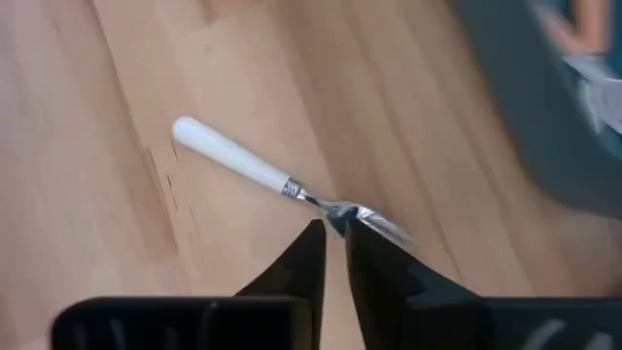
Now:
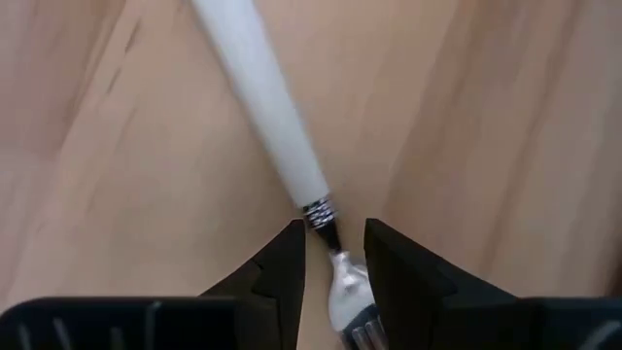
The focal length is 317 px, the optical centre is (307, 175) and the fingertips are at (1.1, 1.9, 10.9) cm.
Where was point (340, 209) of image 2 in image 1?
[303, 182]
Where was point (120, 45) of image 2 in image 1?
[167, 187]
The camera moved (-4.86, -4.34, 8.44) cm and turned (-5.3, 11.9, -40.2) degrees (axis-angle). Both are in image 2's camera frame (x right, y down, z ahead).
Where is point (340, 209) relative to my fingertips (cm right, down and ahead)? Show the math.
Match in image 1: (303, 182)
Lens distortion: small
With the camera's turn undone = (303, 182) rotated by (5.3, -11.9, 40.2) degrees = (248, 128)
Parallax in x = 248 - 340 = -92 px
Pixels from centre = 248 - 307 = -59 px
Depth = (focal length * move right - pixels from centre * move ahead) / parallax = (317 * (-4.86) - (-59) * 8.44) / (-92) = (-1540.62 - (-497.96)) / (-92) = -1042.66 / (-92) = 11.3 cm
Right of the camera = (x - centre x) * depth / focal length = (340 - 307) * 11.3 / 317 = 1.2 cm
Down from the camera = (y - centre y) * depth / focal length = (209 - 175) * 11.3 / 317 = 1.2 cm
From the fingertips = (right, down, depth) - fingertips = (1.2, 1.2, 11.3) - (1.1, 1.9, 10.9) = (0.1, -0.7, 0.4) cm
Would closing now pinch that exact spot? maybe
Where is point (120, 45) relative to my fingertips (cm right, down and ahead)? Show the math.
Match in image 1: (167, 187)
Lens distortion: small
With the camera's turn undone = (167, 187) rotated by (5.3, -11.9, 40.2) degrees = (122, 29)
Parallax in y = 29 - 45 = -16 px
Pixels from centre = 29 - 175 = -146 px
Depth = (focal length * move down - pixels from centre * move ahead) / parallax = (317 * (-4.34) - (-146) * 8.44) / (-16) = (-1375.78 - (-1232.24)) / (-16) = -143.54 / (-16) = 9.0 cm
Right of the camera = (x - centre x) * depth / focal length = (120 - 307) * 9.0 / 317 = -5.3 cm
Down from the camera = (y - centre y) * depth / focal length = (45 - 175) * 9.0 / 317 = -3.7 cm
From the fingertips = (right, down, depth) - fingertips = (-5.3, -3.7, 9.0) - (1.1, 1.9, 10.9) = (-6.4, -5.6, -1.9) cm
Would closing now pinch that exact spot? no
